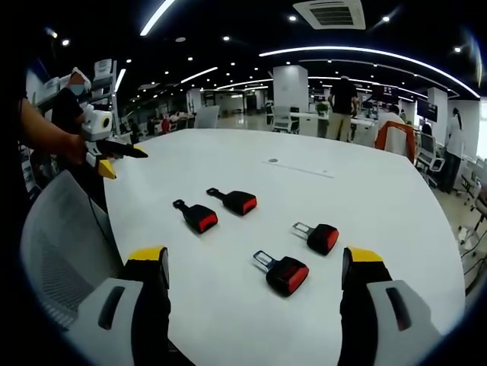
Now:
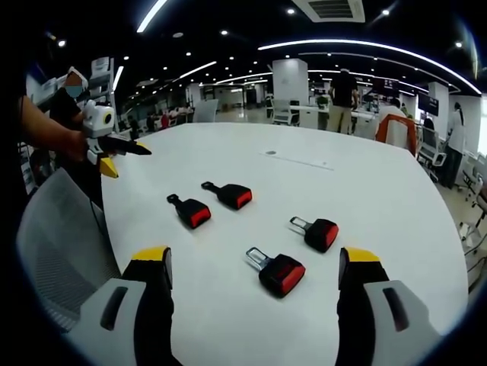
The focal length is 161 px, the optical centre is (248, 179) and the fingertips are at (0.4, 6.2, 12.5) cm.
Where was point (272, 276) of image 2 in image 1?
[278, 277]
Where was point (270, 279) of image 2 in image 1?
[277, 279]
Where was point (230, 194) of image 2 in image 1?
[236, 201]
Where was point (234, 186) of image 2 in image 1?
[240, 193]
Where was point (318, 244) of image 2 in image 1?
[320, 247]
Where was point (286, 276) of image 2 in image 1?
[292, 276]
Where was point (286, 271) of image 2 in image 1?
[292, 272]
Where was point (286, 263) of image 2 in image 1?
[291, 264]
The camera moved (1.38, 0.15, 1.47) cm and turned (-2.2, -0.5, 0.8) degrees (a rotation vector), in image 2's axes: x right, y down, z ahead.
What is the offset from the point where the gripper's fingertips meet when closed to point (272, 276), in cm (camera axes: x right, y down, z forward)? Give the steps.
In image 1: (278, 277)
Lens distortion: too large to triangulate
Depth: about 16.9 cm
Right of the camera: about 2.9 cm
Down from the camera: about 11.8 cm
Offset = (right, down, depth) - fingertips = (2.9, 11.8, 16.9) - (0.4, 6.2, 12.5) = (2.5, 5.6, 4.4) cm
Would closing now pinch that exact spot? no
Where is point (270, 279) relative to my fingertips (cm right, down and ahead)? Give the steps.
In image 1: (277, 279)
Lens distortion: too large to triangulate
Depth: about 16.8 cm
Right of the camera: about 2.7 cm
Down from the camera: about 12.1 cm
Offset = (right, down, depth) - fingertips = (2.7, 12.1, 16.8) - (0.4, 6.2, 12.5) = (2.3, 5.9, 4.3) cm
Would closing now pinch that exact spot? no
